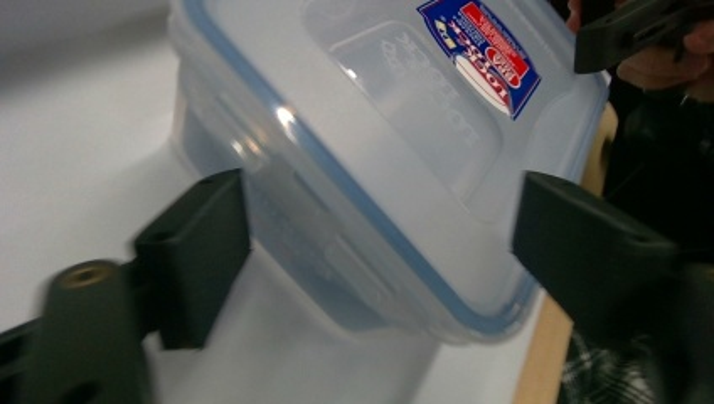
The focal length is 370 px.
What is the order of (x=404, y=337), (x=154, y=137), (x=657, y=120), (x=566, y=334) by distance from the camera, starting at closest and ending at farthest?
(x=154, y=137), (x=404, y=337), (x=566, y=334), (x=657, y=120)

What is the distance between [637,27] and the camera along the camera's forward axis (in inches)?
6.36

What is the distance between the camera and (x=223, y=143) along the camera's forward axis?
0.10 metres

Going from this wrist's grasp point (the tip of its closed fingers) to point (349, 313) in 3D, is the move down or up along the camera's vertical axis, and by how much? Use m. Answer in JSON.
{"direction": "down", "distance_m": 0.034}

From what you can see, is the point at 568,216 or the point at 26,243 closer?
the point at 568,216

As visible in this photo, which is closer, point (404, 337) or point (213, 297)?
point (213, 297)

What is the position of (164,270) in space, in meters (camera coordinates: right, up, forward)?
(-0.035, -0.013, 0.066)

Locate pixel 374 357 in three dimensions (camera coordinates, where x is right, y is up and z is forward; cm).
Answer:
(0.8, -6.1, 14.3)

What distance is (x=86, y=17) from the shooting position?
13.7cm

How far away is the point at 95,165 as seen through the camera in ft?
0.39

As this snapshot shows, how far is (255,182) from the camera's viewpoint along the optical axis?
0.324ft

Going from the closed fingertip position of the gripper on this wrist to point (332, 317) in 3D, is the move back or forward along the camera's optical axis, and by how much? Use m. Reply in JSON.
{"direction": "forward", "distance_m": 0.026}

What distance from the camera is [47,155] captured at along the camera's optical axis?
0.11 meters

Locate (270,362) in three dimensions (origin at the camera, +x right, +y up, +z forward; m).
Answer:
(-0.029, -0.055, 0.123)

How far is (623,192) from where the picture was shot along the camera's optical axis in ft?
1.26

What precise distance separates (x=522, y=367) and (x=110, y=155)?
0.719 ft

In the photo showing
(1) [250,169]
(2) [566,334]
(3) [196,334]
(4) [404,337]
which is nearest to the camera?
(3) [196,334]

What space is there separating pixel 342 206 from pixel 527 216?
0.155ft

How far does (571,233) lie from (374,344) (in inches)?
3.58

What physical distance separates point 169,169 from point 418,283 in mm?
97

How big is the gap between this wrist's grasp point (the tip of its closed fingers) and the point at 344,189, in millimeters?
34

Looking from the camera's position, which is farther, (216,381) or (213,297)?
(216,381)

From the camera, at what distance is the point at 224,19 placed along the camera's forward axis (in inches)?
3.50

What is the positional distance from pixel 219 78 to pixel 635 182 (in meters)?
0.44

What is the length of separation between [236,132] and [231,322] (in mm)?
67

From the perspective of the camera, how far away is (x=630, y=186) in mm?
380

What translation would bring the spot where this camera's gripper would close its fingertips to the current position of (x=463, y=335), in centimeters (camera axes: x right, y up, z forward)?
(1.8, -2.9, -1.7)
